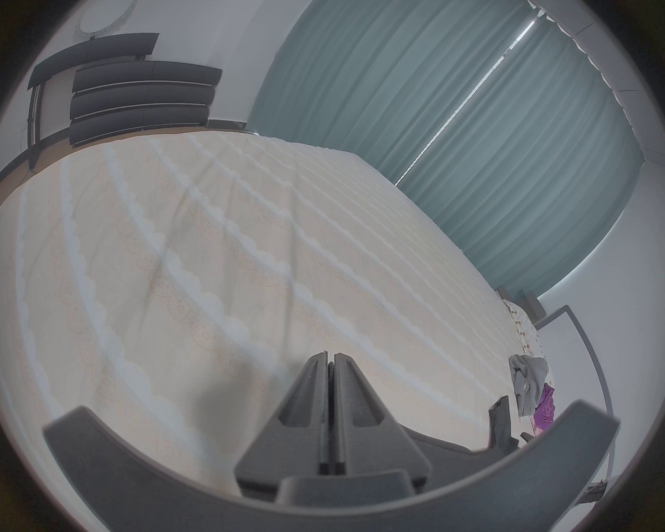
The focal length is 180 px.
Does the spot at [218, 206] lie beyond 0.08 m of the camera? Yep.
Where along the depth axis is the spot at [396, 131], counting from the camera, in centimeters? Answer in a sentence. Seen from the camera, the spot at [396, 131] lies at a depth of 115.5 cm.
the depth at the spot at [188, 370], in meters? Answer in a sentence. Along the camera's viewing axis, the spot at [188, 370] is 0.089 m out.
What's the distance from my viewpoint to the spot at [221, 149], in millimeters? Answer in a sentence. The spot at [221, 149] sits 268 mm from the camera.
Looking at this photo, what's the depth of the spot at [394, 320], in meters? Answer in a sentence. The distance between the lens and the spot at [394, 320] is 0.234 m.
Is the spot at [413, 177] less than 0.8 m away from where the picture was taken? Nope.
